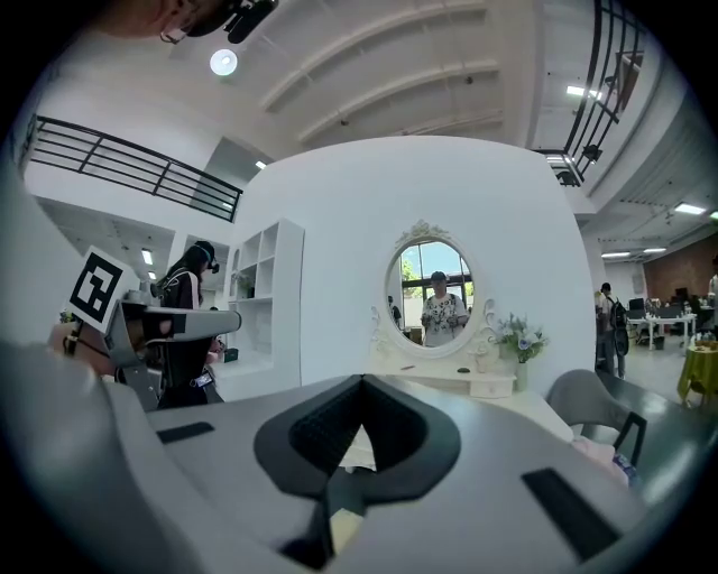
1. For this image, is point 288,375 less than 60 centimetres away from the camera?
no
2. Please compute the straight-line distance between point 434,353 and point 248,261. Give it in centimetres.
176.2 centimetres
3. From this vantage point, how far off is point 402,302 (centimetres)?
88.0 centimetres
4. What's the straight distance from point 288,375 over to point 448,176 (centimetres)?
168.1 centimetres
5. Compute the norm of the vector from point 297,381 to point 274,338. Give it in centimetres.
41.1 centimetres
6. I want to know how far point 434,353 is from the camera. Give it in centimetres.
73.8 centimetres
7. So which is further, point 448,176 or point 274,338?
point 274,338
